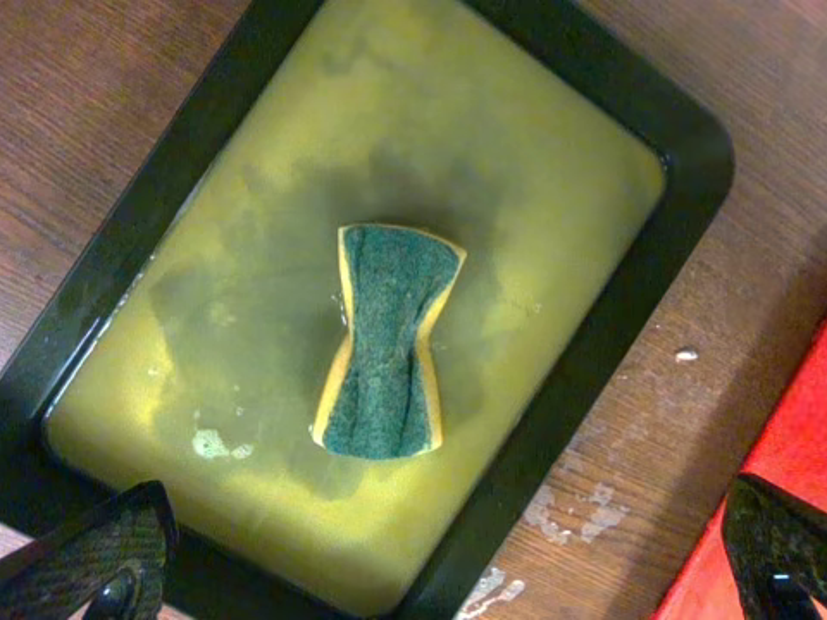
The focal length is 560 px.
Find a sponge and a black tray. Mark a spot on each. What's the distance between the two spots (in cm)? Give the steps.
Sponge: pixel (376, 422), depth ≈ 21.9 cm
Black tray: pixel (21, 488), depth ≈ 20.4 cm
Gap in the image plane ≈ 13.1 cm
Depth gap = 21.9 - 20.4 = 1.5 cm
Straight-line distance = √(gap in the image plane² + depth gap²) = √(13.1² + 1.5²) = 13.2 cm
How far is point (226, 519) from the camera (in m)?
0.240
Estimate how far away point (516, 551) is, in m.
0.267
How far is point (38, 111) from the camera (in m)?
0.220
